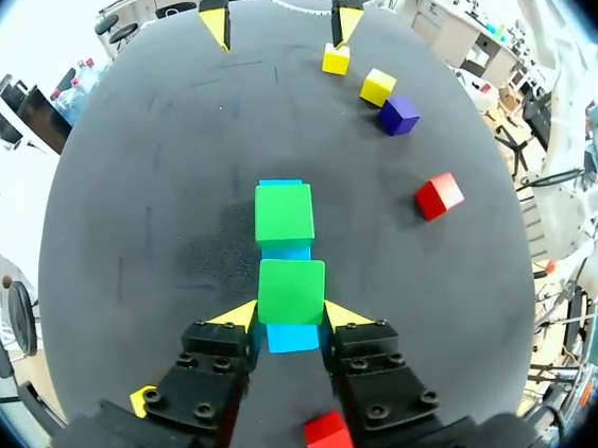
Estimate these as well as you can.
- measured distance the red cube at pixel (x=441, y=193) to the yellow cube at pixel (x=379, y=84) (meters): 0.133
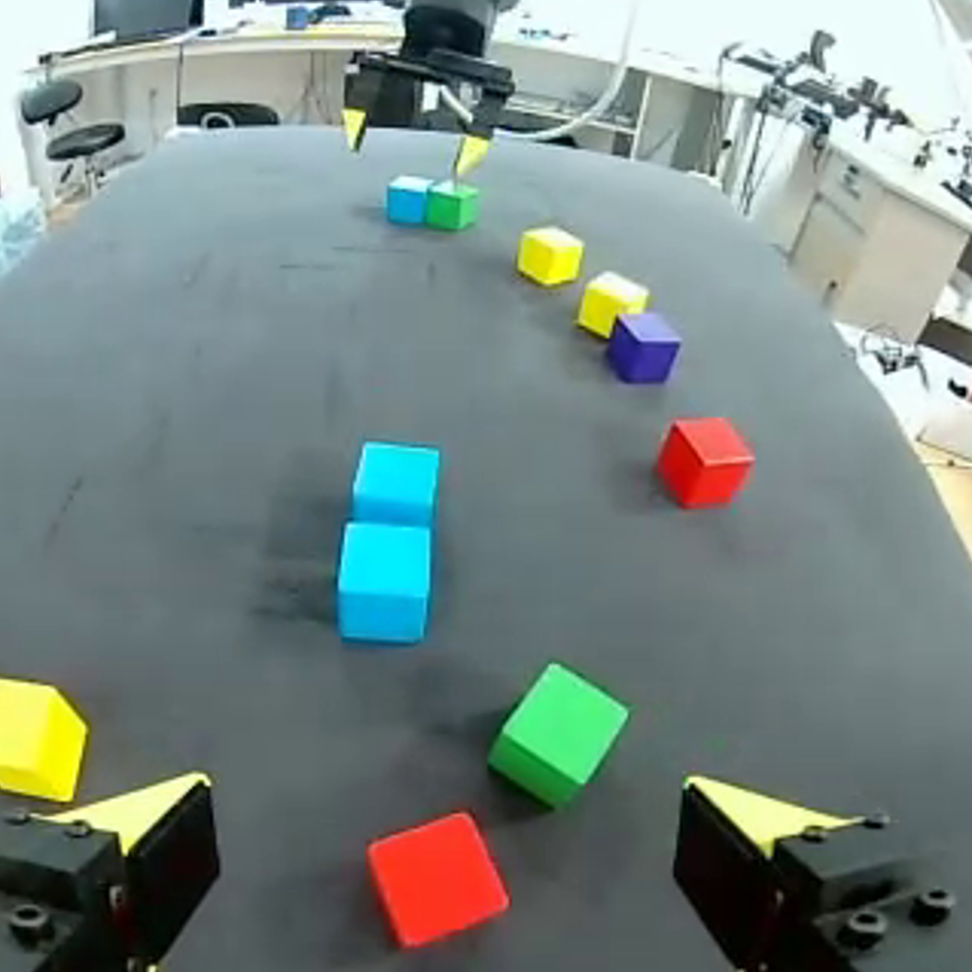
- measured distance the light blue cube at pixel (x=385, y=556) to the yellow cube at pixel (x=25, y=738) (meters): 0.135
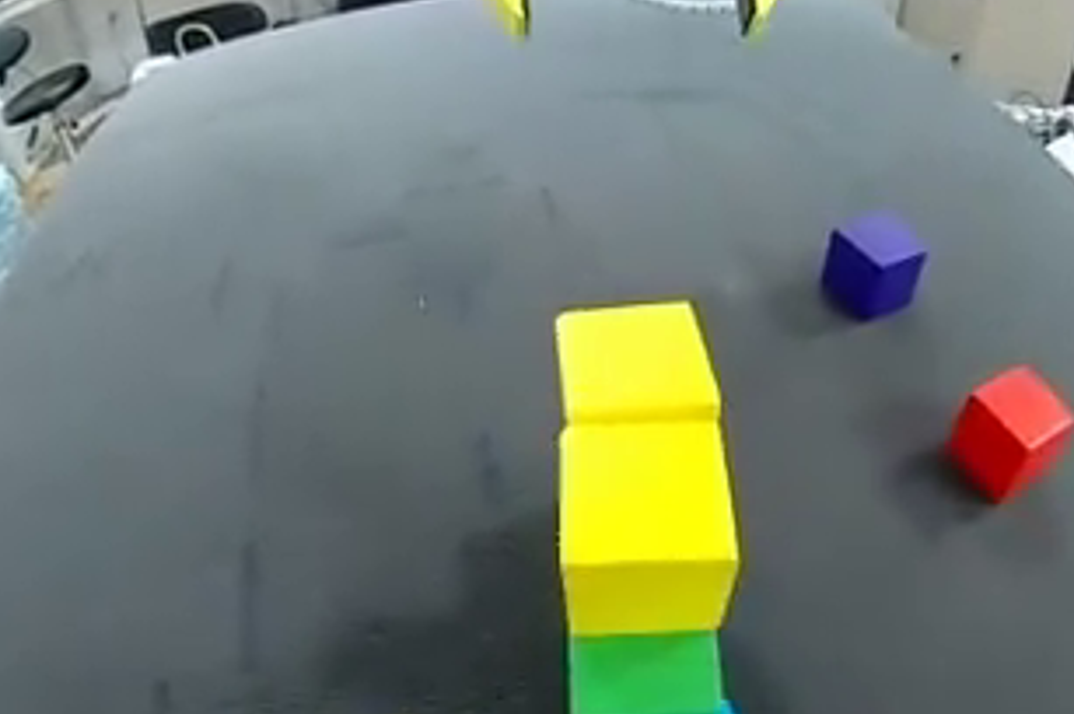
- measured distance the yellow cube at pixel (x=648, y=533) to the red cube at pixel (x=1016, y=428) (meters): 0.159
